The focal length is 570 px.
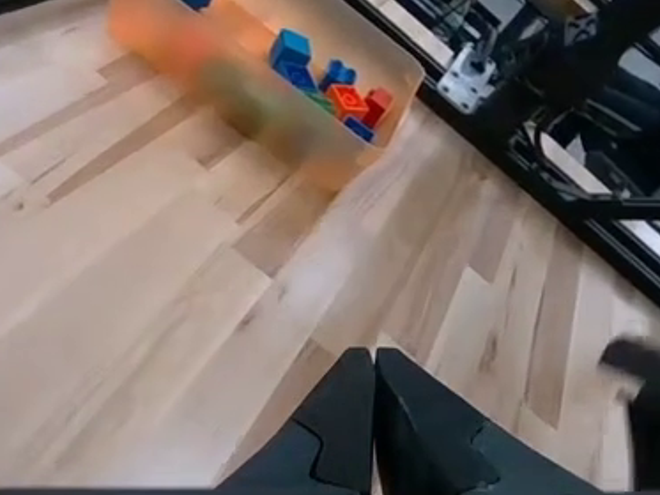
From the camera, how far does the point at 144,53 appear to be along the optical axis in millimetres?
467

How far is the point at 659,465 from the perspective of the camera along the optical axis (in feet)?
0.982

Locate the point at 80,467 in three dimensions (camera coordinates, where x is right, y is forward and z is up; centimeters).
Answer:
(-12.2, 27.2, -10.7)

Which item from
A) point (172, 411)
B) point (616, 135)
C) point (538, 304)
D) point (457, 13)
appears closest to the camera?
point (172, 411)

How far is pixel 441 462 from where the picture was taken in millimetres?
64

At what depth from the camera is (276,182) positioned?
468mm

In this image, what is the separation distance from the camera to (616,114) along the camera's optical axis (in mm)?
1831

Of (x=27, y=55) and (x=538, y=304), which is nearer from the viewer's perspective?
(x=27, y=55)

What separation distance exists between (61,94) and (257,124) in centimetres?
14.7

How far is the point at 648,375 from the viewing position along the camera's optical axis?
0.283 metres

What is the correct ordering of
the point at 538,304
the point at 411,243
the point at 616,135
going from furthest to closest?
the point at 616,135
the point at 538,304
the point at 411,243

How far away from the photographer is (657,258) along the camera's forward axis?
0.726 meters

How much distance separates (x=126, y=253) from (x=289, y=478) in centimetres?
32.2

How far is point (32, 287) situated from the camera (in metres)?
0.311

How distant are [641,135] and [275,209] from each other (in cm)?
174.5

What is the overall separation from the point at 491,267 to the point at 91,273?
374 millimetres

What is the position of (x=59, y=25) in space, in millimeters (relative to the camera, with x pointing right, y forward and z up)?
(-206, 440, 169)

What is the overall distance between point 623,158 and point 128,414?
6.374ft

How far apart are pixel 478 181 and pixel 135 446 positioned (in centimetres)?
48.1

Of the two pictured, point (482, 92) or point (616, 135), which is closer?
point (482, 92)

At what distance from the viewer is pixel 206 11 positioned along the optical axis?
21.90 inches

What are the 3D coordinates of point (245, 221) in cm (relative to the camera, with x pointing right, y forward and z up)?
(-6.3, 42.5, 1.9)

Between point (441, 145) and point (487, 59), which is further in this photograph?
point (487, 59)
